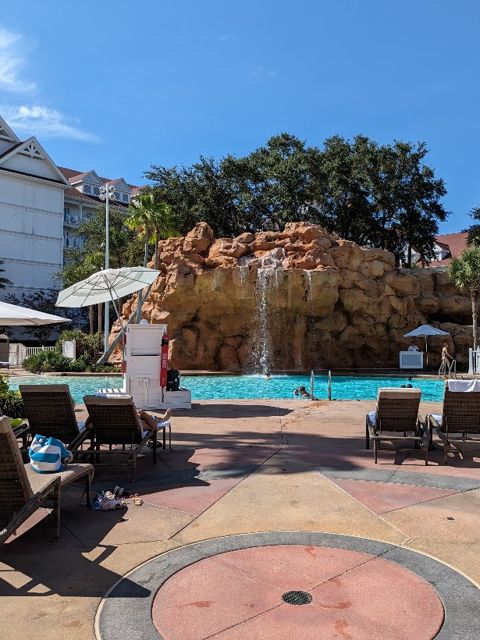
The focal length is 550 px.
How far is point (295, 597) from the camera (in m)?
3.695
